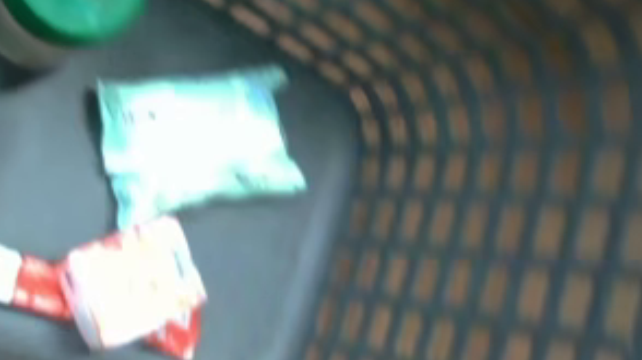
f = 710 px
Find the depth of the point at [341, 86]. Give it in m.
roughly 0.484 meters
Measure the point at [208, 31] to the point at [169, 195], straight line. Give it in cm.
roughly 11.2 centimeters
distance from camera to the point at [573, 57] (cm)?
roughly 38.9 centimeters
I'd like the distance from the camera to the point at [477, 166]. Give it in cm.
roughly 43.7 centimeters
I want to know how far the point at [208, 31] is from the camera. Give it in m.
roughly 0.445 meters
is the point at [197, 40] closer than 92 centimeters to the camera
yes
